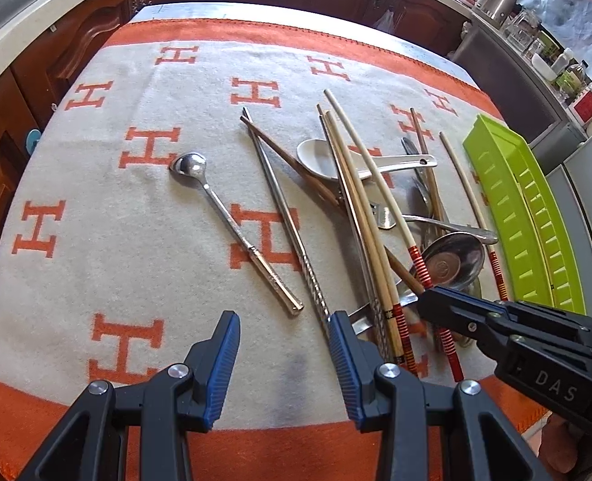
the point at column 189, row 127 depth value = 20 cm.
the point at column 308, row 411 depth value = 14 cm.
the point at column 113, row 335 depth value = 13 cm.
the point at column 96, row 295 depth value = 14 cm.
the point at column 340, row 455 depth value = 13 cm.
